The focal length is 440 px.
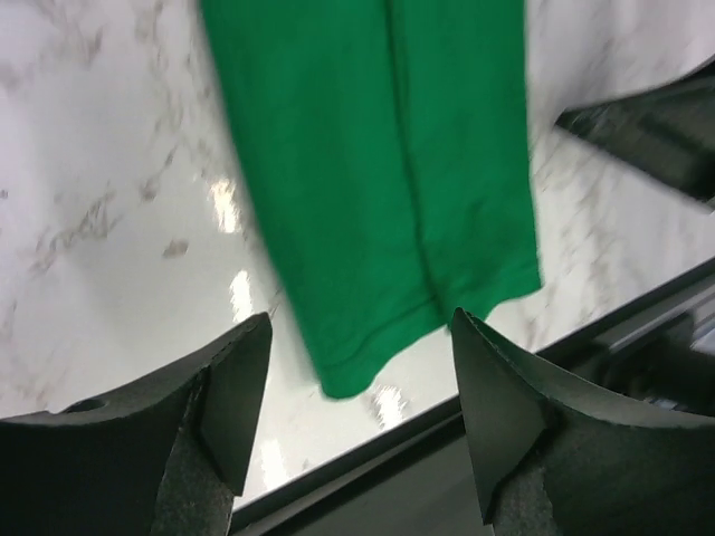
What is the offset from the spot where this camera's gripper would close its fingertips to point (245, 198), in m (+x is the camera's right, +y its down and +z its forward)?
(-0.051, -0.051, 0.046)

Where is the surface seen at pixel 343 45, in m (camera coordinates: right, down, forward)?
(-0.009, -0.104, 0.202)

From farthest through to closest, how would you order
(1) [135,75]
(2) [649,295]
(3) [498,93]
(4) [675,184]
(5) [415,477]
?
(2) [649,295]
(5) [415,477]
(3) [498,93]
(4) [675,184]
(1) [135,75]

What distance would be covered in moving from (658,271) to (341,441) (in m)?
0.390

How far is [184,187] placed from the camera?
181 mm

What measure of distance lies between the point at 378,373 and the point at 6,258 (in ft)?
0.550

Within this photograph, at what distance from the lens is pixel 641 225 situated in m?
0.411

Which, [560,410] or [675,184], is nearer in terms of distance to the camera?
[560,410]

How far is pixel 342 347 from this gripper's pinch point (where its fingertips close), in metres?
0.080

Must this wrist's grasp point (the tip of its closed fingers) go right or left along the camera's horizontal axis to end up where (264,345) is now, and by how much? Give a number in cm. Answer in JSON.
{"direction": "left", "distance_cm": 3.0}

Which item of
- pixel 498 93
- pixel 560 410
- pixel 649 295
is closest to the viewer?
pixel 560 410

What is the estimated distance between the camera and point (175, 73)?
0.171 m

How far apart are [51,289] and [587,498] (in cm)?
18.0

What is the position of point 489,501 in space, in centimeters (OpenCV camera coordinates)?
(3.1, 5.8, 10.8)

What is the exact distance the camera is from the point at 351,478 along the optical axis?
26.6cm

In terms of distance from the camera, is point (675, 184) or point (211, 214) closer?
point (211, 214)

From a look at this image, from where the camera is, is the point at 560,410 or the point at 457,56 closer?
the point at 560,410

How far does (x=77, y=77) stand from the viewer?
154 millimetres

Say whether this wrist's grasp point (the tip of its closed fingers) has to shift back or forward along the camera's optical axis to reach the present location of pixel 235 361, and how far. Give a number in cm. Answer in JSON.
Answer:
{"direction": "back", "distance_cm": 4.0}

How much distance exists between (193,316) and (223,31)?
11.9 cm

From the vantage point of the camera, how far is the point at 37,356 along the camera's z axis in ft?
0.533

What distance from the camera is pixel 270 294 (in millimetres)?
211

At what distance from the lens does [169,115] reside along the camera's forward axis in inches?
6.78

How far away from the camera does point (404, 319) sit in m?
0.251

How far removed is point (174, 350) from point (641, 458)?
0.182 meters

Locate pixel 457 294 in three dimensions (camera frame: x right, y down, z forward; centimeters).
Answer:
(5.5, 1.4, 25.9)

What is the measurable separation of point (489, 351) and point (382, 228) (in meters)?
0.136
